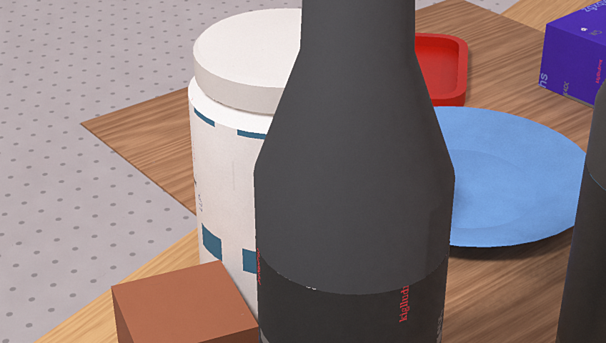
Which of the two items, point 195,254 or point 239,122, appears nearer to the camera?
point 239,122

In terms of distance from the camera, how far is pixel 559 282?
0.48 metres

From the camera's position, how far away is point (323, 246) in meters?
0.28

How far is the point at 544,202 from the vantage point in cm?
52.3

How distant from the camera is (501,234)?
491mm

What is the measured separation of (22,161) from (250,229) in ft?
5.10

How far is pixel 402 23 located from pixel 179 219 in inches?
57.92

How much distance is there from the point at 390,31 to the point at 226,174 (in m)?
0.15

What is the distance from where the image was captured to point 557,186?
1.747ft

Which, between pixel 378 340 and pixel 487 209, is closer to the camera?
pixel 378 340

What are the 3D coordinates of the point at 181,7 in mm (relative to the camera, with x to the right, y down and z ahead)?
(-299, -405, 2509)

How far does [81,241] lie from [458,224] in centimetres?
123.4

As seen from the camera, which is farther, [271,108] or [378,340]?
[271,108]

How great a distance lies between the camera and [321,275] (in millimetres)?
288

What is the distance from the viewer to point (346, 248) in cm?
28.2

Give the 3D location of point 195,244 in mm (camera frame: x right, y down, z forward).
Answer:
(-54, 36, 509)

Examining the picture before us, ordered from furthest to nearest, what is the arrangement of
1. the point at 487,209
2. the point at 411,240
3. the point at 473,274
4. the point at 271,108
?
the point at 487,209
the point at 473,274
the point at 271,108
the point at 411,240

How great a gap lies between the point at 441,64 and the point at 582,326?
0.34 meters

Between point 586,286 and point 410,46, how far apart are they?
130mm

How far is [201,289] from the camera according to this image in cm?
40.3

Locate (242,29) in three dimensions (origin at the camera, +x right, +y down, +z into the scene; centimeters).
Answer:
(-2.5, -5.8, 41.4)

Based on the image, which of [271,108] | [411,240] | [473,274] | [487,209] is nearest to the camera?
[411,240]

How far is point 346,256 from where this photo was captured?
283mm
